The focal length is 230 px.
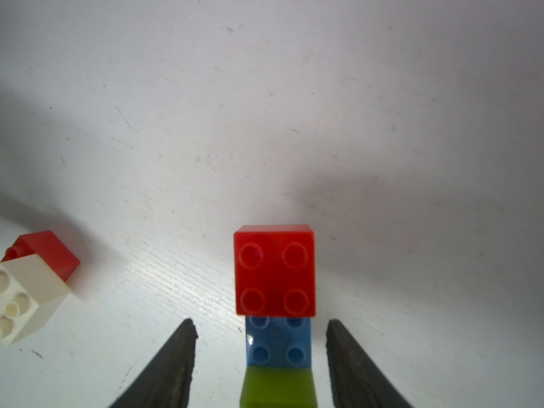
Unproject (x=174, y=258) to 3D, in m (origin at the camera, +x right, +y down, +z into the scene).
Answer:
(-0.065, 0.033, 0.147)

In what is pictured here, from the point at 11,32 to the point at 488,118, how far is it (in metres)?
0.304

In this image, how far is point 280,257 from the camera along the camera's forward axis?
0.086 m

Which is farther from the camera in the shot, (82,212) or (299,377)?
(82,212)

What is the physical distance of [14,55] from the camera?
0.139 meters

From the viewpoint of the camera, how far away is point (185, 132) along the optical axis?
142 millimetres

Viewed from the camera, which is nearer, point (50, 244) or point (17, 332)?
point (17, 332)

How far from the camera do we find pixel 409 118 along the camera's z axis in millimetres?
142

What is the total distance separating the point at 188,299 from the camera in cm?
14.9

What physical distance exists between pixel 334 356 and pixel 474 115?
14.8cm

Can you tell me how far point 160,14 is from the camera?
13.9 centimetres

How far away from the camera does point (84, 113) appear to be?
0.462 feet

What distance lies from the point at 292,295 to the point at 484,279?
0.434 ft

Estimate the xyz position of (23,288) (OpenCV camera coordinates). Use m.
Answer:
(-0.136, 0.043, 0.115)

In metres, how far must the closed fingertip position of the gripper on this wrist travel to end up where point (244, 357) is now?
0.075

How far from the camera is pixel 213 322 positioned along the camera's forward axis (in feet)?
0.494

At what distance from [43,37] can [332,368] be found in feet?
0.796

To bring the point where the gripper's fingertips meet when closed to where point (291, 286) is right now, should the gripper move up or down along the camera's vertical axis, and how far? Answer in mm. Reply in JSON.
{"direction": "up", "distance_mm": 22}

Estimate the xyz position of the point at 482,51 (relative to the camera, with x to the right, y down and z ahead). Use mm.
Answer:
(121, -82, 141)

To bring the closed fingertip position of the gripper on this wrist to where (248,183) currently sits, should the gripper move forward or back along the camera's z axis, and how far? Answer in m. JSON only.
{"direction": "forward", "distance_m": 0.049}

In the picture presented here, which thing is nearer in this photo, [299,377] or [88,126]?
[299,377]

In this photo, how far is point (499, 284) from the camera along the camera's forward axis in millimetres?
146

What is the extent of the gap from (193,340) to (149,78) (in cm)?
14.4

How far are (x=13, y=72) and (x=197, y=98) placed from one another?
0.417ft

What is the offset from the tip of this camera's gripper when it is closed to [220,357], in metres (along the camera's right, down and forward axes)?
(-0.029, 0.047, 0.058)
